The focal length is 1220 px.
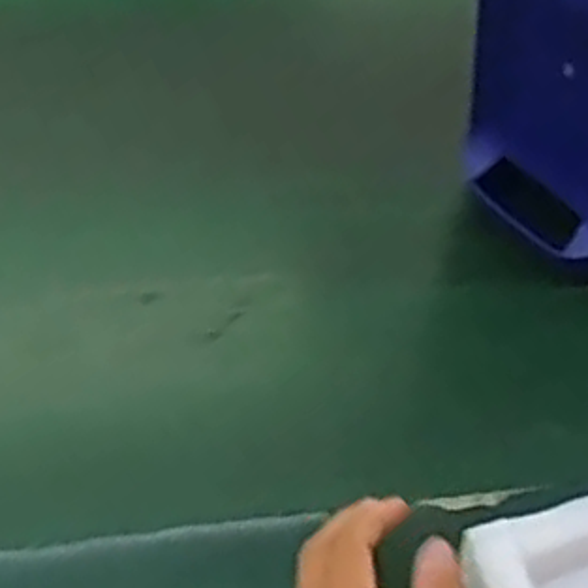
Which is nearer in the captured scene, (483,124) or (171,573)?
(171,573)

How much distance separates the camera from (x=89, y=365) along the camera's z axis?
2.489 feet

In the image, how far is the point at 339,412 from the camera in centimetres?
73.8

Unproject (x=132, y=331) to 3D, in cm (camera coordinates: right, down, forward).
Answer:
(-9.8, 2.3, 75.1)

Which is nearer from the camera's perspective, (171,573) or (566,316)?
(171,573)

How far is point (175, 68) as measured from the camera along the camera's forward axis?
97.9 cm

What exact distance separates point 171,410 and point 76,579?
0.170 metres

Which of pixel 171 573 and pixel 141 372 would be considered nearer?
pixel 171 573

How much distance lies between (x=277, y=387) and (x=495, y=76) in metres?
0.235

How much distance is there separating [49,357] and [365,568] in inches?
12.02

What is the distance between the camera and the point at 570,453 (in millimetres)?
753

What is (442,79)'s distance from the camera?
33.87 inches

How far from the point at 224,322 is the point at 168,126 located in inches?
11.17

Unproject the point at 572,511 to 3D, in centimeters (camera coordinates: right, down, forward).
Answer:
(13.3, 10.4, 57.2)

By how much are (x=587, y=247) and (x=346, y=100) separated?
0.247 m

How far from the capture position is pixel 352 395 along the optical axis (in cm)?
74.3

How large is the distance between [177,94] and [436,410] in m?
0.363

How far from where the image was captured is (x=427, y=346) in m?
0.767

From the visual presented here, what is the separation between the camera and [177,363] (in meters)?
0.748

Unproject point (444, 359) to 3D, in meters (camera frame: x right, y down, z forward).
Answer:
(0.095, 0.042, 0.765)

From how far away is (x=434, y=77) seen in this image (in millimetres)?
864
